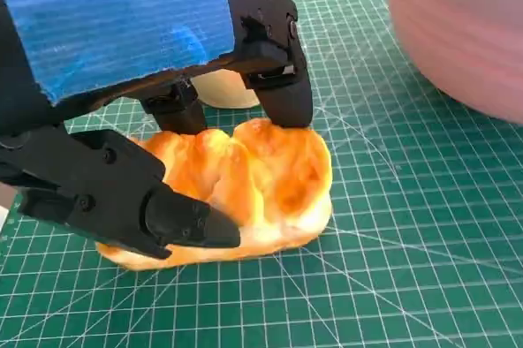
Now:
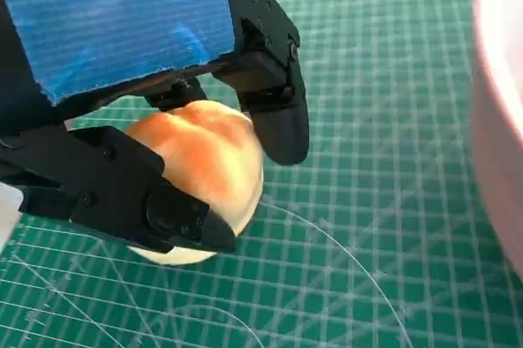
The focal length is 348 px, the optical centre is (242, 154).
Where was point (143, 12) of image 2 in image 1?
on the gripper
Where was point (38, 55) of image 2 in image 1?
on the gripper
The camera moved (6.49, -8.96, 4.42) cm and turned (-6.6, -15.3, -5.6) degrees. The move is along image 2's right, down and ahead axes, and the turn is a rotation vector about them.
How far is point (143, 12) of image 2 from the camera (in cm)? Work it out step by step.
In image 1: it moves with the camera, so can't triangulate
Depth by eye ≈ 6.0 cm
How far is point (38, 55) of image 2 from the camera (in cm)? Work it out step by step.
In image 1: it moves with the camera, so can't triangulate
Depth by eye ≈ 5.1 cm
